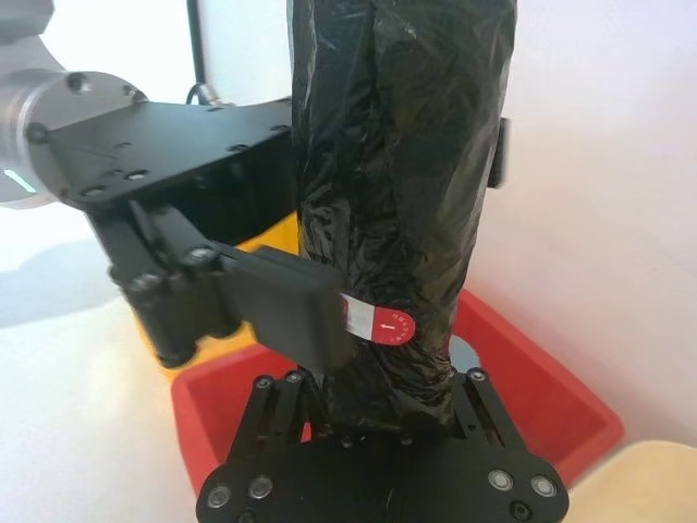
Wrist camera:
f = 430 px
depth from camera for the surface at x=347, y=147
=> The depth is 85 mm.
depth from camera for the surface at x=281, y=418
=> The depth is 128 mm.
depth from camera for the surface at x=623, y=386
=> The depth is 306 mm.
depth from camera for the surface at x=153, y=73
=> The depth is 818 mm.
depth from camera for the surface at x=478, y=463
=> The depth is 105 mm.
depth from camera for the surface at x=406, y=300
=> The depth is 97 mm.
